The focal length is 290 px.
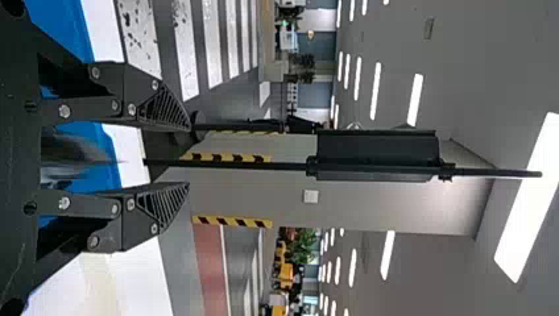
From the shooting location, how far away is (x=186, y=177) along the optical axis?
104.76 inches

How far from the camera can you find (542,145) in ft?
6.237

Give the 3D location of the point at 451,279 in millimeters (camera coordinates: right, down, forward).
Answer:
(1801, 1294, 2966)

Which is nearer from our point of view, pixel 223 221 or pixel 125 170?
pixel 125 170

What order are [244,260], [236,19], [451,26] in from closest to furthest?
[451,26] → [236,19] → [244,260]

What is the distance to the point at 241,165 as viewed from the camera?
170.8 cm

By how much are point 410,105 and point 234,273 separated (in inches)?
156.77

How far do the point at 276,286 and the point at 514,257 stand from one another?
9.244 m

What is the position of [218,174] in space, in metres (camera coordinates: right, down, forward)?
(-0.566, 0.161, 2.622)

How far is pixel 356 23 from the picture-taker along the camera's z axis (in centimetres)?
905.0

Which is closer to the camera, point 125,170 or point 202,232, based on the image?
point 125,170

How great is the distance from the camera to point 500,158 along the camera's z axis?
2.344 meters

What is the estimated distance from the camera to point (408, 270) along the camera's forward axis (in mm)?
4134

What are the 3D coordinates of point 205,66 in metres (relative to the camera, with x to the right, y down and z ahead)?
(-0.809, -0.981, 3.078)

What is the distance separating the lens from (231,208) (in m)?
2.741

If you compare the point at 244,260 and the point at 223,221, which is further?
the point at 244,260

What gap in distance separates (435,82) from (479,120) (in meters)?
1.107

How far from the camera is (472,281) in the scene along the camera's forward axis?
261.2cm

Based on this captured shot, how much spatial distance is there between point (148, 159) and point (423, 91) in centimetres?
367.8

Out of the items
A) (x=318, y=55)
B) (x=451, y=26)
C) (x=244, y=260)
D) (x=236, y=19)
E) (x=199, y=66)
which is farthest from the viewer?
(x=318, y=55)

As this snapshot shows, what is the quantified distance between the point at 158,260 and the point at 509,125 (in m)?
2.704

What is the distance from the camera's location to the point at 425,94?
12.706 ft

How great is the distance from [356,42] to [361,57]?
0.861m
